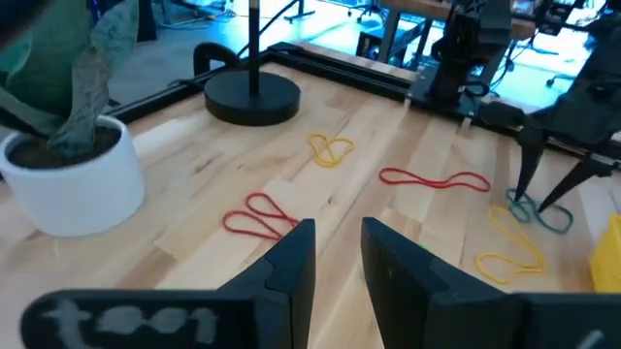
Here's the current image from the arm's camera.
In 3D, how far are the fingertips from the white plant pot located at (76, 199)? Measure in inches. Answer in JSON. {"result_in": 10.1}
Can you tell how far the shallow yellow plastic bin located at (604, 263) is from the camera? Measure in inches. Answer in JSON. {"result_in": 11.5}
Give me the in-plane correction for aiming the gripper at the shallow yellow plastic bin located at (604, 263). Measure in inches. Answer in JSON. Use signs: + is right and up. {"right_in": 10.4, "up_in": -4.7}
